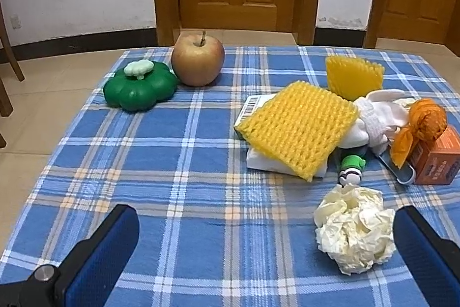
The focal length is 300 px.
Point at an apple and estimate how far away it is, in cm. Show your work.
Location: (198, 58)
Edge pixels: (170, 59), (223, 59)
Apparent span = 223 - 170 = 53 px
Actual span ≈ 6.7 cm
Distance from the camera = focal length * actual span / apparent span = 300 * 6.7 / 53 = 37.9 cm
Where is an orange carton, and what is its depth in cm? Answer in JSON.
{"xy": [443, 162], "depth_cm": 24.6}
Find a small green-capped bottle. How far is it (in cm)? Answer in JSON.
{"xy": [352, 168], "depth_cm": 25.8}
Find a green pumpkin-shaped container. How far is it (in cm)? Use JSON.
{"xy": [140, 91], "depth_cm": 33.1}
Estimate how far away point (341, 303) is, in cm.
17.5
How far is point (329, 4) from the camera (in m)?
1.745
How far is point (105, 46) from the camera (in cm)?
174.3
